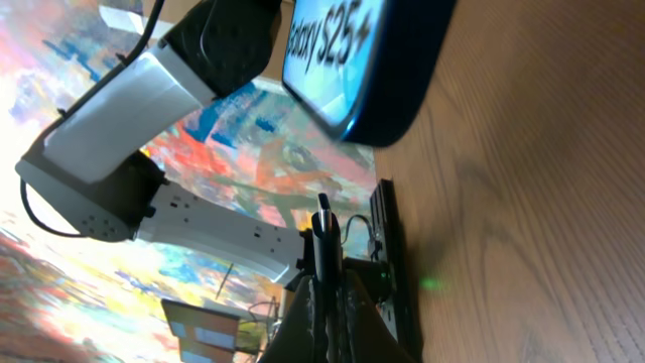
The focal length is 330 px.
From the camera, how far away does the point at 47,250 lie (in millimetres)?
1606

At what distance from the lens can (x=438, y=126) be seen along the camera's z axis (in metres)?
0.48

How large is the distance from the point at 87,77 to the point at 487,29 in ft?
3.34

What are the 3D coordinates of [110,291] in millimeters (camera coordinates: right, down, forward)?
(-1196, 641, 1853)

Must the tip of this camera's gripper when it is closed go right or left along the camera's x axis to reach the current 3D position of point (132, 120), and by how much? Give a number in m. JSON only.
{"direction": "left", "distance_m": 0.155}

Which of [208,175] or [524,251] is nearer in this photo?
[524,251]

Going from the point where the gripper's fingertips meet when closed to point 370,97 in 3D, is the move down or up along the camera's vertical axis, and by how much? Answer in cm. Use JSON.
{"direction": "up", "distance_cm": 4.4}

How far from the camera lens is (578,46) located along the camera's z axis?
273 mm

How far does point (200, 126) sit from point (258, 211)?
406 mm

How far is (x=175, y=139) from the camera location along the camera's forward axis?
1061 millimetres

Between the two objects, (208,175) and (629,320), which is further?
(208,175)

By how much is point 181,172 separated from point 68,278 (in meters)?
1.23

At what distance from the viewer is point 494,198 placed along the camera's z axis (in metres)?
0.33

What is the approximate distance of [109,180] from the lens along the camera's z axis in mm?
339

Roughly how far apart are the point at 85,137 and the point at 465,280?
0.40 meters

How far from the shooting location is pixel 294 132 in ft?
3.31

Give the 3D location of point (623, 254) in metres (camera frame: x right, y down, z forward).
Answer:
(0.193, 0.048, 0.206)

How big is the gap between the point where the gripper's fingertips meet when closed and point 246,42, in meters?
0.18

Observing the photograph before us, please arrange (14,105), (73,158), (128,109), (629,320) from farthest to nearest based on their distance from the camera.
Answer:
(14,105) > (73,158) > (128,109) > (629,320)

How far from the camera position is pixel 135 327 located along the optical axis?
2.18m

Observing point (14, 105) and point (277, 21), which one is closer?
point (277, 21)

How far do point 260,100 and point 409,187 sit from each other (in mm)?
569

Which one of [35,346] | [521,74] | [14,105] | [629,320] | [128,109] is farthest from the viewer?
[35,346]

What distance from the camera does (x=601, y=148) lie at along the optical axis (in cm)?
23.5

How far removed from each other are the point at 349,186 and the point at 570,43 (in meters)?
0.90

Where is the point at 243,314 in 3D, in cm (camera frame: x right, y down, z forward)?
(-35.0, 61.7, 149.7)

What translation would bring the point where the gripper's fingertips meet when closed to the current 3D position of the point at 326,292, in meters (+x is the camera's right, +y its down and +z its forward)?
(0.002, -0.006, -0.011)
